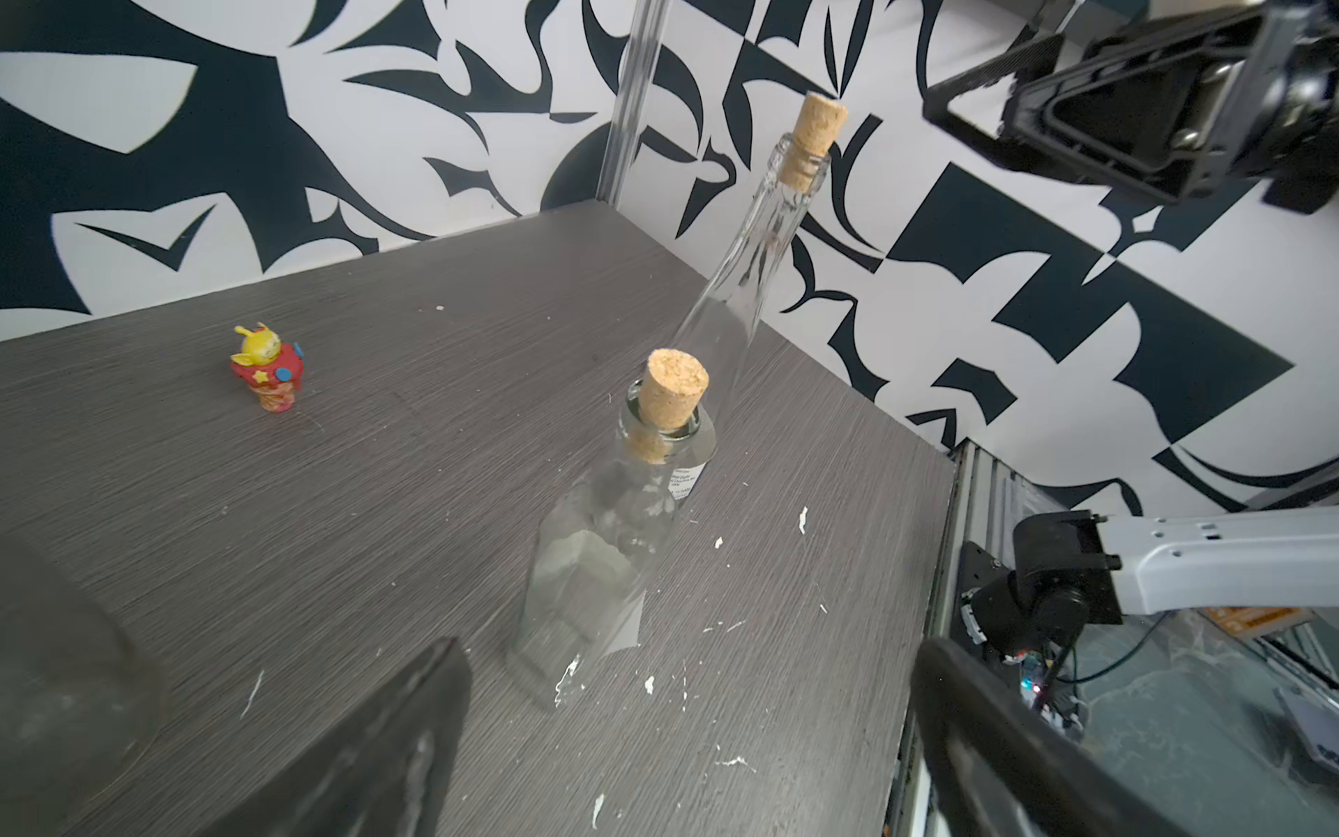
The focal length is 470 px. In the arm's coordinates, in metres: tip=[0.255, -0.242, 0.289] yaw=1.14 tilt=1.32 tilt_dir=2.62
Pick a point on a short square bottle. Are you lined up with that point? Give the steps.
Short square bottle: pixel (595, 564)
Where the gripper would land if it went straight down: below the image
Error right in the image ≈ -0.010 m
Error up in the image ≈ 0.069 m
Image right, in the arm's axes = (cos(yaw), sin(yaw)) = (cos(1.14), sin(1.14)) = (0.418, 0.909)
Image up, in the arm's axes = (-sin(yaw), cos(yaw)) = (-0.909, 0.418)
Move = error right * image right + error up * image up = -0.010 * (0.418, 0.909) + 0.069 * (-0.909, 0.418) = (-0.067, 0.020) m
New position = tip + move = (0.255, -0.242) + (-0.067, 0.020) = (0.188, -0.222) m
Distance to move = sqrt((-0.067)^2 + 0.020^2) = 0.070 m
Lined up (within 0.02 m)? 0.070 >= 0.02, so no
